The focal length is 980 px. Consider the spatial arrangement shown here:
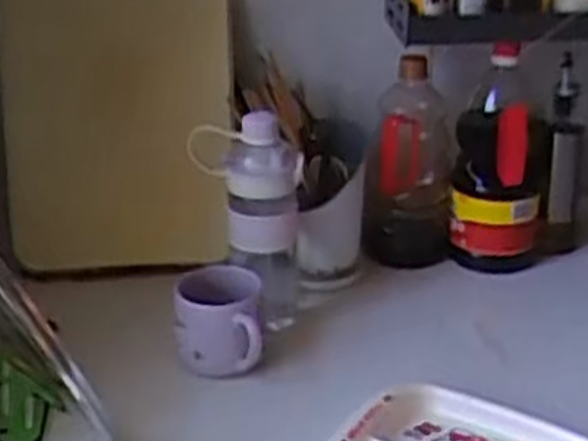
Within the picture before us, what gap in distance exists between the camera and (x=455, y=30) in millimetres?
1018

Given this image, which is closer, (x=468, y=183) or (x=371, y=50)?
(x=468, y=183)

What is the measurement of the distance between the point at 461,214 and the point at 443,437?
32.5cm

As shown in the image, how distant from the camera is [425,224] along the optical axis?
1.14 meters

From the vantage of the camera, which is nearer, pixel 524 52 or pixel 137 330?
pixel 524 52

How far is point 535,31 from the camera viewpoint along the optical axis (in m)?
1.06

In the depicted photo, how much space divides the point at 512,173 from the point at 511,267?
13.1cm

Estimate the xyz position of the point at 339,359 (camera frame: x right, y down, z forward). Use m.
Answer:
(0.047, 0.144, 1.013)

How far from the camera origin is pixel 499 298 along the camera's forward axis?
1.14 meters

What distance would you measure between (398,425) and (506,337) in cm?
26.1

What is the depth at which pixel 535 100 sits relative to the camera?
1.09m

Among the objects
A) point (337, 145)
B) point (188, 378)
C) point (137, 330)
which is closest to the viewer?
point (188, 378)

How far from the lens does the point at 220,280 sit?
1021 mm

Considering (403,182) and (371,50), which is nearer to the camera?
(403,182)

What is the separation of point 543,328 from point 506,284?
0.07 metres

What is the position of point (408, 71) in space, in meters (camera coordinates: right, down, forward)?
(0.128, -0.167, 1.092)

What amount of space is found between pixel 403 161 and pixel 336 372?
25.3 centimetres

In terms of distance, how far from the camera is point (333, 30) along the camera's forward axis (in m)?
1.19

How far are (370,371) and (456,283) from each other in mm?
196

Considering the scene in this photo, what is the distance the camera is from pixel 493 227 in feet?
3.70

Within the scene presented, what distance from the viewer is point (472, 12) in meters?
1.03

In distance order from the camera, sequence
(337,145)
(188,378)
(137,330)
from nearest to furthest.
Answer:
(188,378), (337,145), (137,330)

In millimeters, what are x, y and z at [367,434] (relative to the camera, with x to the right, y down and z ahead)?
(64, 187, 861)
